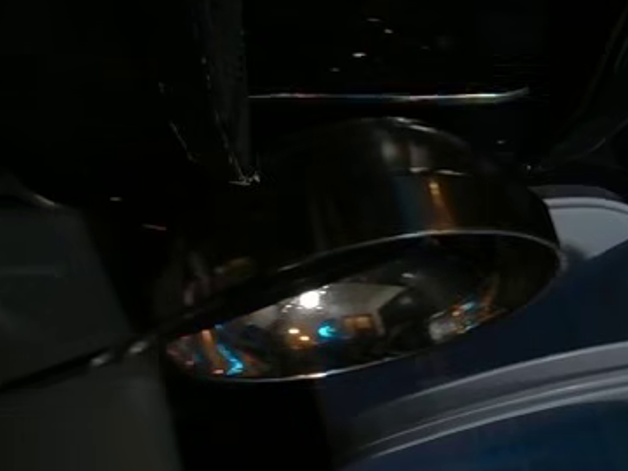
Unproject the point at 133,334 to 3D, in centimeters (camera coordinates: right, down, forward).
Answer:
(-7.3, 4.0, 27.9)

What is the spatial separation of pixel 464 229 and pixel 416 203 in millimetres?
19

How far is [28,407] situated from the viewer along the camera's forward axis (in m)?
0.25

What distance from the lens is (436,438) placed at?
0.35 m

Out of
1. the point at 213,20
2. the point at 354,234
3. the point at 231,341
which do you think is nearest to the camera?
the point at 213,20

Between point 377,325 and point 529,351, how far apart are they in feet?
0.26

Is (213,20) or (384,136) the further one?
(384,136)

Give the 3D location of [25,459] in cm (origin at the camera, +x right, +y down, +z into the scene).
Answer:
(-10.1, 7.9, 24.1)

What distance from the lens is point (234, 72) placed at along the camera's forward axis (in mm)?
95

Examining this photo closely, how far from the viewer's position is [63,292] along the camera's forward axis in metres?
0.27

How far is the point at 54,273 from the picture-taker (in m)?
0.28

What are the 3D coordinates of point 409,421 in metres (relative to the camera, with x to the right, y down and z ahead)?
(0.048, 0.094, 0.344)

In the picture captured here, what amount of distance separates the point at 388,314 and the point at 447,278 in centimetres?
3.5

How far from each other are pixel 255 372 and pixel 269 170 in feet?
0.38

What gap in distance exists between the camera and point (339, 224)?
0.24 m

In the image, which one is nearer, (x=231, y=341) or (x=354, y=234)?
(x=354, y=234)

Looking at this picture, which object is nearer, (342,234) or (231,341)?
(342,234)

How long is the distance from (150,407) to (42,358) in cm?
5.0

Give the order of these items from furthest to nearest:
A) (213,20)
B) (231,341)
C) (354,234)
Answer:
(231,341) → (354,234) → (213,20)

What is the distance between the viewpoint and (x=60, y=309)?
0.885ft

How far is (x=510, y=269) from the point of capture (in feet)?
0.98

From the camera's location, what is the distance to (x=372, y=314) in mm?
338

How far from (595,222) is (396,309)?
0.485ft
